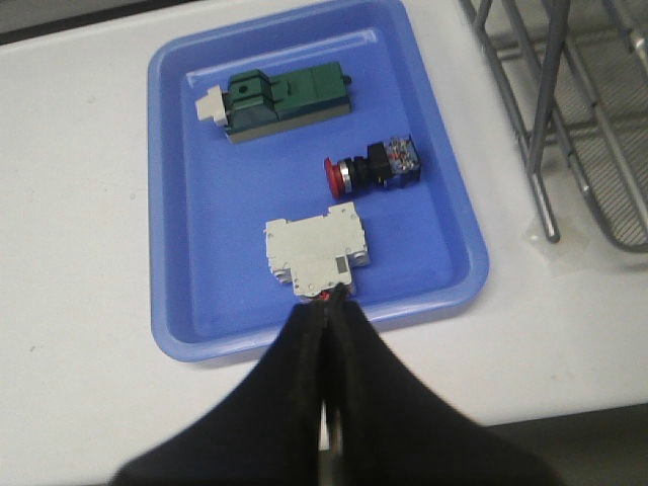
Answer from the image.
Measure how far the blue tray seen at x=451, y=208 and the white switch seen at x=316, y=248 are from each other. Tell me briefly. Straight line: 4.3 inches.
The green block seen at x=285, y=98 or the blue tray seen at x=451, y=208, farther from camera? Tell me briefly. That's the green block.
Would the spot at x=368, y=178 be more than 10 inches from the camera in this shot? Yes
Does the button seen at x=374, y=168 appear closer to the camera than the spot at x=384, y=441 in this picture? No
